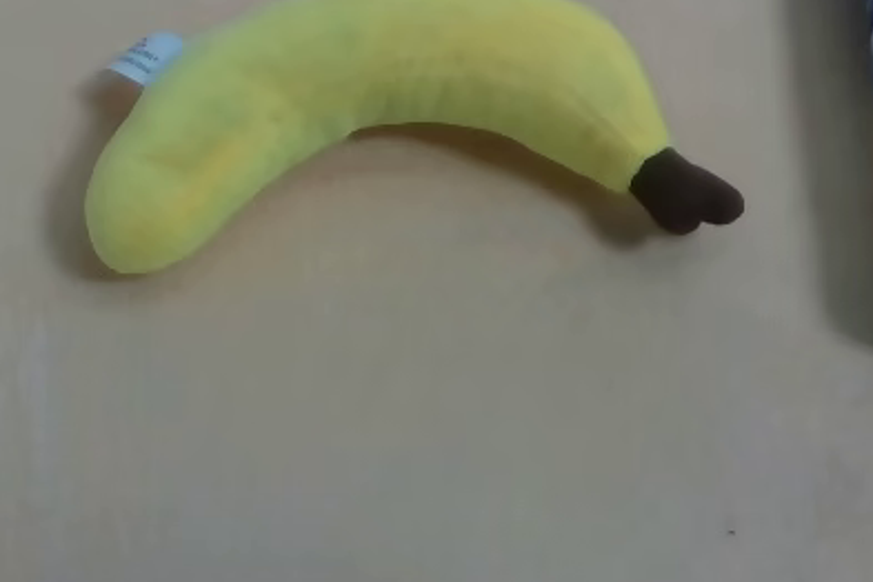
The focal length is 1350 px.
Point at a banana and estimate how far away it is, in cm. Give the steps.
Pixel: (454, 45)
Edge pixels: (117, 132), (651, 92)
Size in the image = √((651 − 117)² + (132 − 92)²) = 535 px
True size ≈ 15.1 cm
Depth = focal length × true size / size in the image = 1350 × 15.1 / 535 = 38.1 cm
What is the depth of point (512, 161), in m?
0.414
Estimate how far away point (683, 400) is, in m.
0.377
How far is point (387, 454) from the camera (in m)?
0.368
